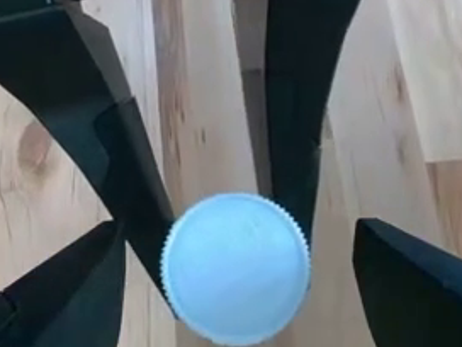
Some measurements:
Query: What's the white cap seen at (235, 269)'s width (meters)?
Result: Approximately 0.027 m.
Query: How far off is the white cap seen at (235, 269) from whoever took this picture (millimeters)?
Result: Roughly 96 mm from the viewpoint.
